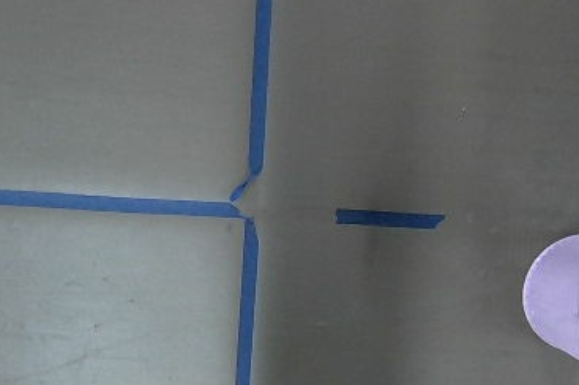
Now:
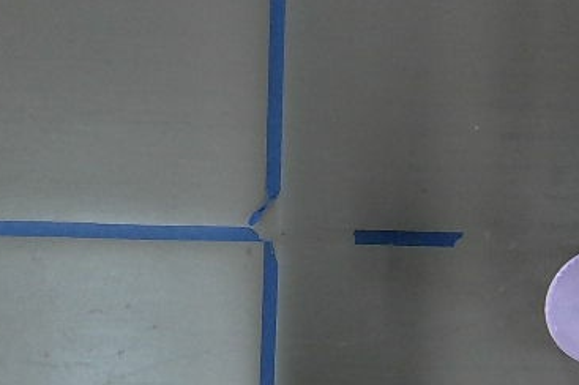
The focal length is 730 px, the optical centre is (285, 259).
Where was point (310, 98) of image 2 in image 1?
[295, 74]
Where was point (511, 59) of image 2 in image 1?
[501, 40]
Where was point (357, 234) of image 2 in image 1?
[339, 213]
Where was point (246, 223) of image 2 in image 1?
[228, 198]
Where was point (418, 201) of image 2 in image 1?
[402, 182]
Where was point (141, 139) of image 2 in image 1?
[122, 110]
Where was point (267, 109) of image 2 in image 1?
[252, 83]
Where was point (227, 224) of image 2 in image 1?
[209, 199]
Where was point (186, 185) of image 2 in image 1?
[168, 158]
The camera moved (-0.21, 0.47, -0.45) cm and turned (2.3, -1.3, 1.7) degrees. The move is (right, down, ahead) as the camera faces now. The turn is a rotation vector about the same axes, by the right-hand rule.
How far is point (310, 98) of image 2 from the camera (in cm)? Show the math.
Match in image 1: (295, 74)
Lens distortion: small
With the camera's turn undone = (295, 74) rotated by (-2.3, 1.3, -1.7) degrees = (306, 104)
Disparity in y = 104 − 98 = 6 px, too small to triangulate
Estimated depth ≈ 48.3 cm
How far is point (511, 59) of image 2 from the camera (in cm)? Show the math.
Match in image 1: (501, 40)
Lens distortion: small
With the camera's turn undone = (501, 40) rotated by (-2.3, 1.3, -1.7) degrees = (510, 64)
Disparity in y = 64 − 59 = 5 px, too small to triangulate
Estimated depth ≈ 48.4 cm
